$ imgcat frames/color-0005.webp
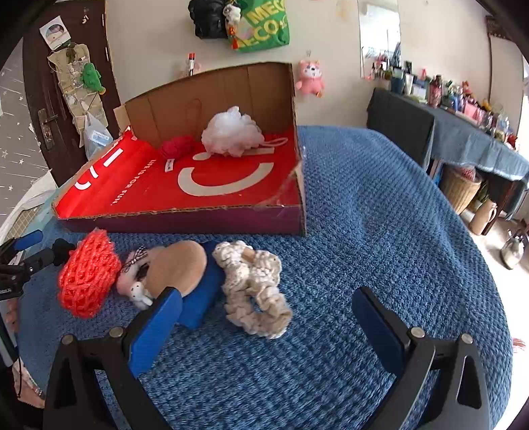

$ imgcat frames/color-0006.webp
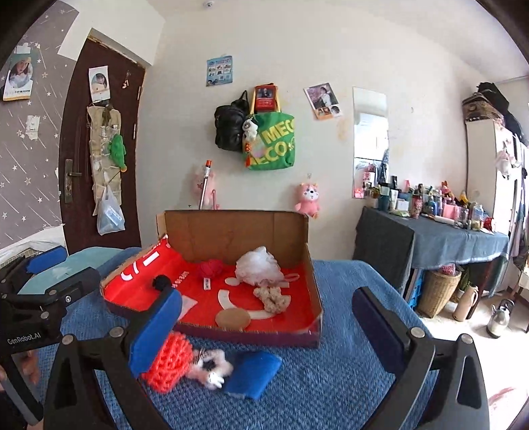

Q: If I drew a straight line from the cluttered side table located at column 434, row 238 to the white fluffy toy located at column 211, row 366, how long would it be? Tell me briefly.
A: Straight line: 107.4 centimeters.
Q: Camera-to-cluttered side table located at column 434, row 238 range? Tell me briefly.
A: Around 76.3 centimeters.
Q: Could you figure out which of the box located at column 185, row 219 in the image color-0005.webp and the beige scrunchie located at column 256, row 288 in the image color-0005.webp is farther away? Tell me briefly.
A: Probably the box.
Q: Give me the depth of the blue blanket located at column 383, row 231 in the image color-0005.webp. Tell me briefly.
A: Its depth is about 17.1 centimeters.
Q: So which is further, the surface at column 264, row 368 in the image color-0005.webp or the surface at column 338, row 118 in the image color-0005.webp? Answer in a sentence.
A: The surface at column 338, row 118 in the image color-0005.webp is the more distant one.
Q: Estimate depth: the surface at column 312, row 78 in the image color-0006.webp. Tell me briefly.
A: Estimated at 127.2 centimeters.
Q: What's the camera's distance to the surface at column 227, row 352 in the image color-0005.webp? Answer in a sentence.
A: The surface at column 227, row 352 in the image color-0005.webp sits about 10.9 centimeters away.
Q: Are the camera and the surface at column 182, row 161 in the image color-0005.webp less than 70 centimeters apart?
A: Yes
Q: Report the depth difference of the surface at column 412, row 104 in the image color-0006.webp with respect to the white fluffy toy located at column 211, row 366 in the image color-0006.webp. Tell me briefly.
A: It's 102.6 centimeters farther away.
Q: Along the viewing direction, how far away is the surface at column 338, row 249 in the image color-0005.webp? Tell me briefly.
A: I'd say 16.1 centimeters.
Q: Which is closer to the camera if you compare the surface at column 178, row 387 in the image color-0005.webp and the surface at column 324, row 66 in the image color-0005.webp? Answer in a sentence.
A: The surface at column 178, row 387 in the image color-0005.webp is nearer the lens.
